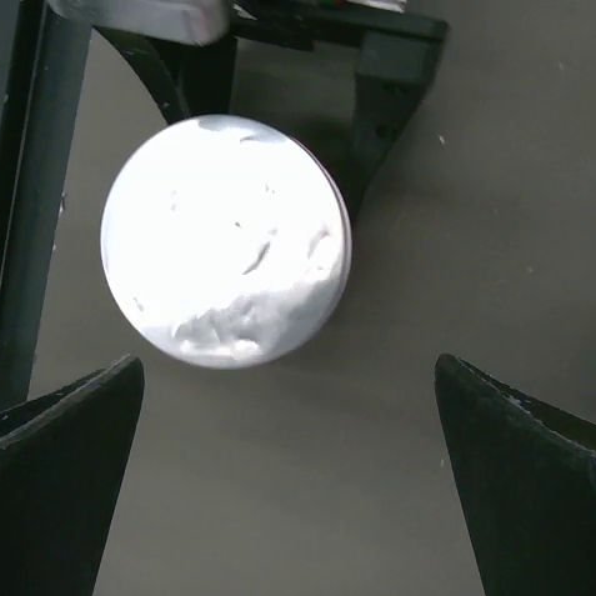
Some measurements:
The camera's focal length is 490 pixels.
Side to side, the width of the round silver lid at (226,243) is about 8 centimeters.
